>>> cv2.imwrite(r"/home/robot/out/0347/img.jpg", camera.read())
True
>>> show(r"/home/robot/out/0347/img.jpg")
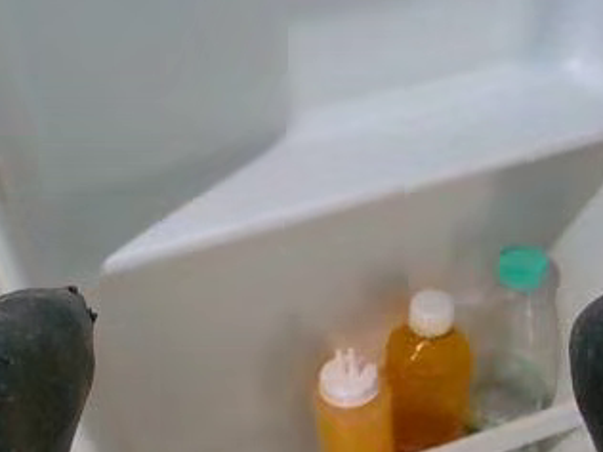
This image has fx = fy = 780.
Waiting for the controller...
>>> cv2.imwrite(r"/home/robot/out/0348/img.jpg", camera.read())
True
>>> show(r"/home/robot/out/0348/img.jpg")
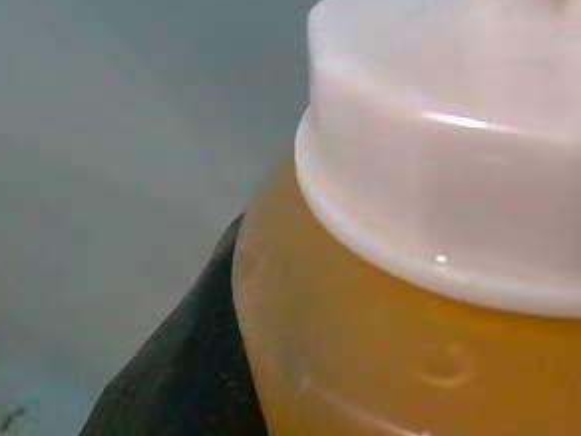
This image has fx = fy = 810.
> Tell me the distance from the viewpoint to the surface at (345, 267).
66 millimetres
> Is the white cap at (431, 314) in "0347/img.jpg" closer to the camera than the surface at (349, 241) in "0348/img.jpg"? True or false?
false
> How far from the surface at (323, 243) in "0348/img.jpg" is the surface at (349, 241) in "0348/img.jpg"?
4 millimetres
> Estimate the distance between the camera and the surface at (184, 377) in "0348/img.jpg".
64 millimetres
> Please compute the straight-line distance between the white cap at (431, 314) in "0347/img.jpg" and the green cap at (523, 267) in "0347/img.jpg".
68 millimetres
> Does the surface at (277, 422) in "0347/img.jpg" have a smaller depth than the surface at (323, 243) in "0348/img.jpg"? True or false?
false
